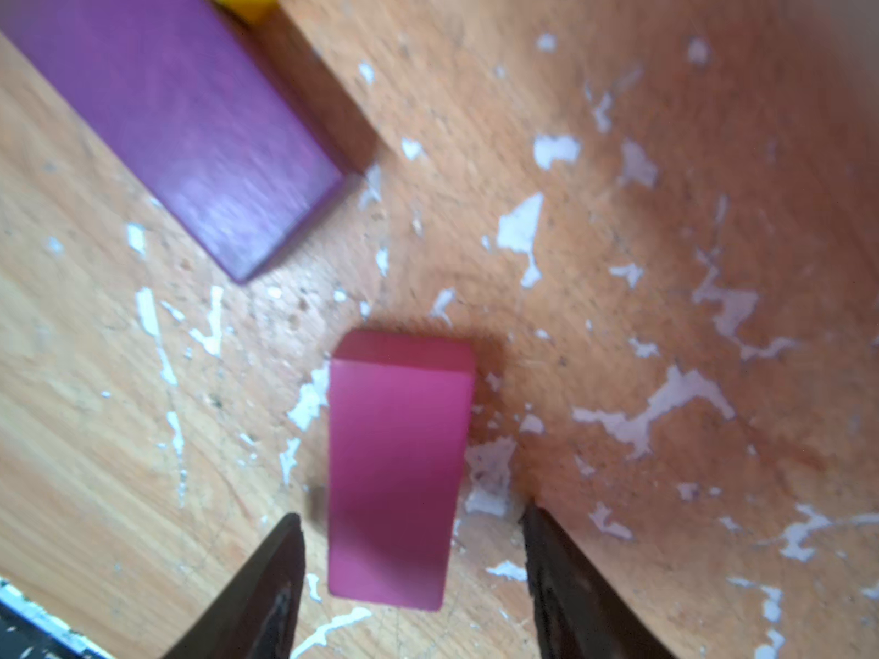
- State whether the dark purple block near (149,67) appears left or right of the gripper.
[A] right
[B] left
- B
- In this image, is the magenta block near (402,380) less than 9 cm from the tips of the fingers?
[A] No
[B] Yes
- B
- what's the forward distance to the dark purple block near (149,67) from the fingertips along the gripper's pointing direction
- 7 mm
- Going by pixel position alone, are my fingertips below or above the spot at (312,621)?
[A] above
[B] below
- A
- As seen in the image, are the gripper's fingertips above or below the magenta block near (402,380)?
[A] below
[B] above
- A
